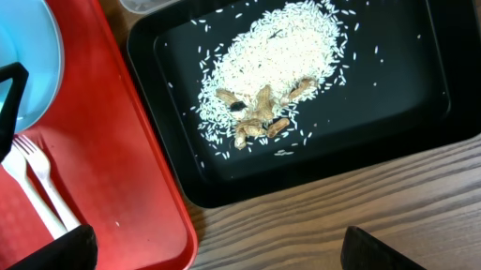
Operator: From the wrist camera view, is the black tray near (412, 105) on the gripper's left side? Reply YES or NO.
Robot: NO.
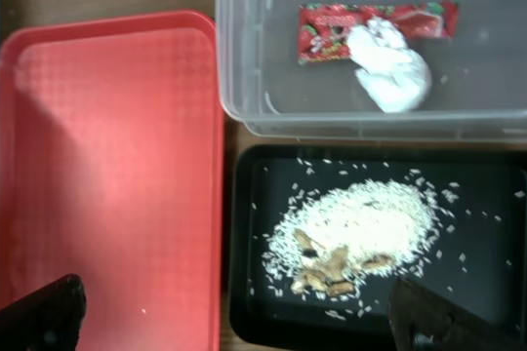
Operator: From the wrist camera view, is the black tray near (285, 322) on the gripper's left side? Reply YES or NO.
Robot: NO.
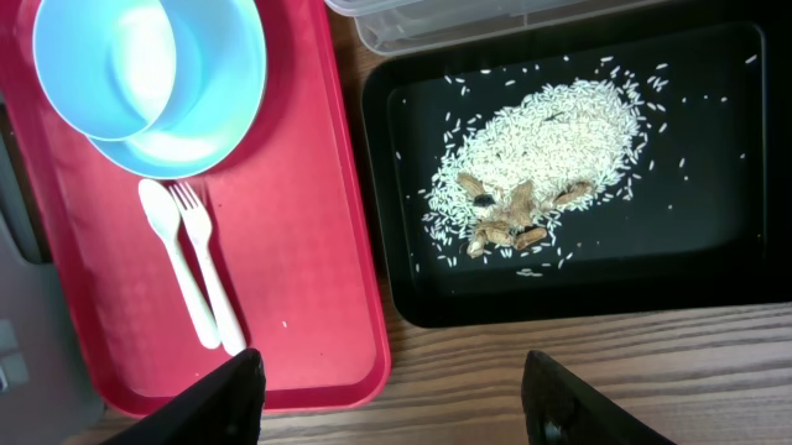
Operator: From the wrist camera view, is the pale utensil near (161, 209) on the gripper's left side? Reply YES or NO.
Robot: YES.
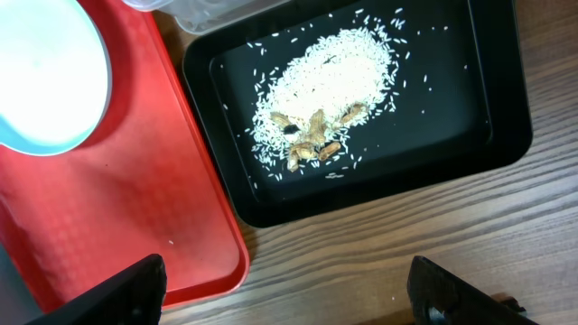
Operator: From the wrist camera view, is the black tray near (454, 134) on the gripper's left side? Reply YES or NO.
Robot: NO.
